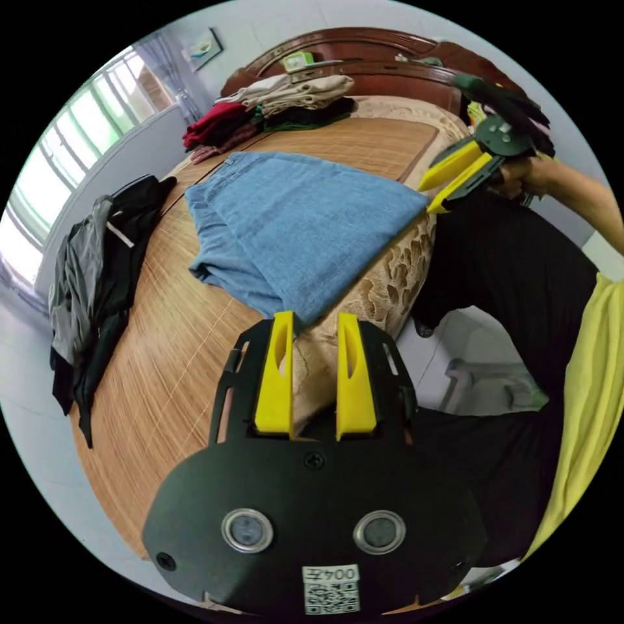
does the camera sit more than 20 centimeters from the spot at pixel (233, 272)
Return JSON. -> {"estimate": true}
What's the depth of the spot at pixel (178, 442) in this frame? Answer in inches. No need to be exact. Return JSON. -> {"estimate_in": 9}
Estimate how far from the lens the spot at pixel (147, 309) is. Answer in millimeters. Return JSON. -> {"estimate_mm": 359}
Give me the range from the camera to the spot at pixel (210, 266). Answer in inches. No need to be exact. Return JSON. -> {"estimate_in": 11}
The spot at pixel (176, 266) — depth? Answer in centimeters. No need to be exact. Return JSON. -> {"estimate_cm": 38}
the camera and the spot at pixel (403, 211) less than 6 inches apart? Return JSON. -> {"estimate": false}
